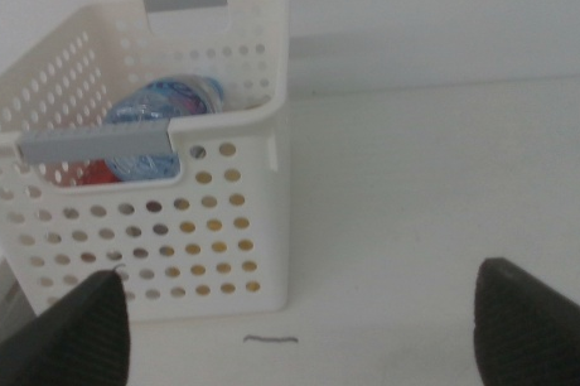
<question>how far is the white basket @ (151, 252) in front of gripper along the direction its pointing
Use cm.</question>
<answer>About 18.7 cm along the axis.</answer>
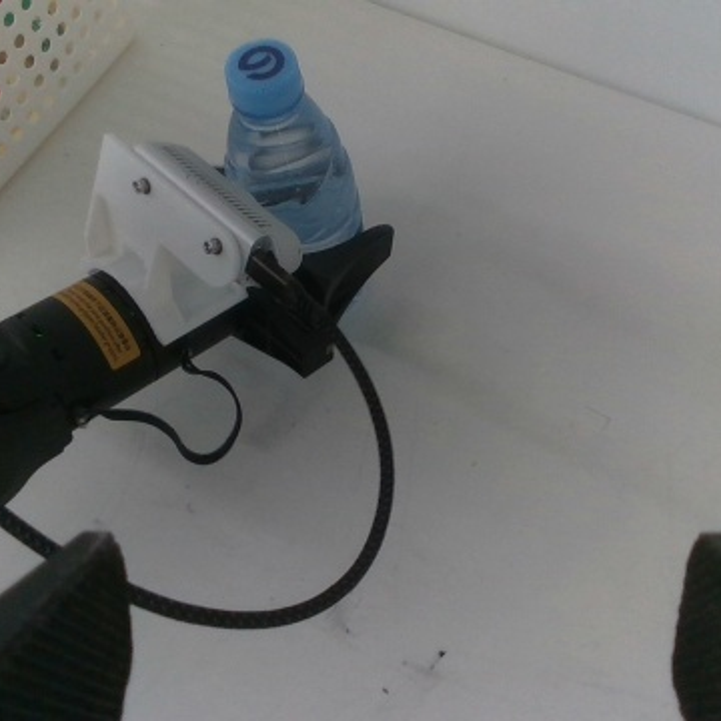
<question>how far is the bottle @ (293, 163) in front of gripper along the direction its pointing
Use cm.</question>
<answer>About 31.4 cm along the axis.</answer>
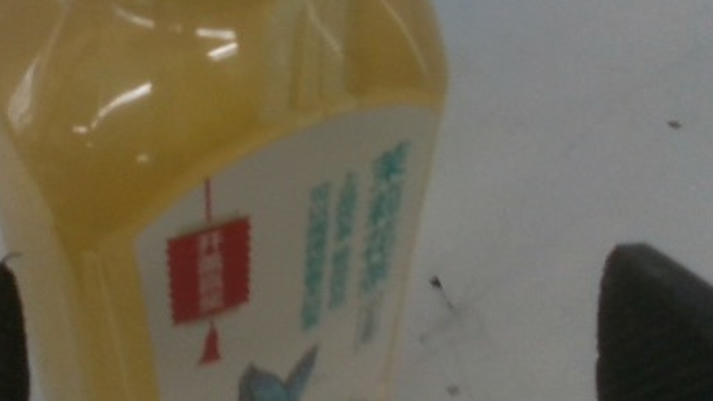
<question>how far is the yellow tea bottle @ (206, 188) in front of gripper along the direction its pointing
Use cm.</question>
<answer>About 1.9 cm along the axis.</answer>
